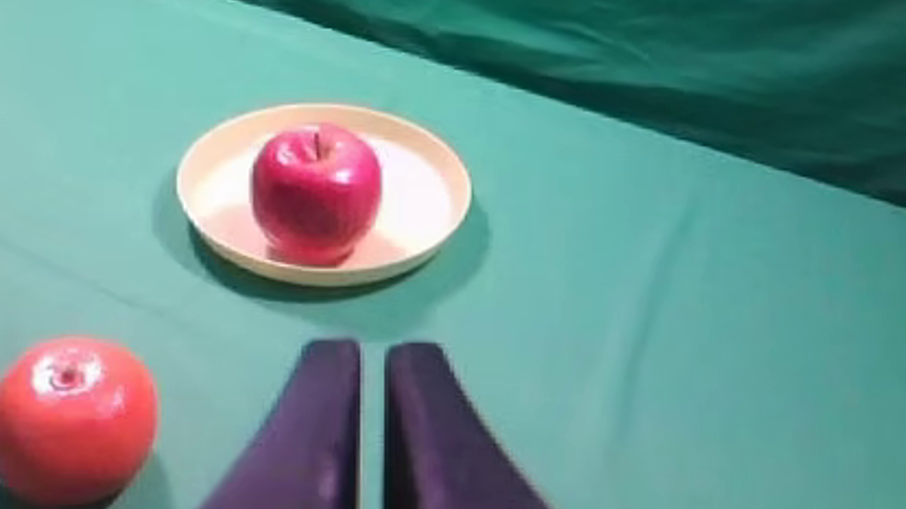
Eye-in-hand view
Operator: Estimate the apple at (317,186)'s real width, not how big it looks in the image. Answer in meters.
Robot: approx. 0.074 m
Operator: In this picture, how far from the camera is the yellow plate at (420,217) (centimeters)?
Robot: approx. 68.6 cm
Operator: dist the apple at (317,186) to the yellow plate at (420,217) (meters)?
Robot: approx. 0.107 m
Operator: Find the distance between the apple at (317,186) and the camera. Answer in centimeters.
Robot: approx. 60.2 cm
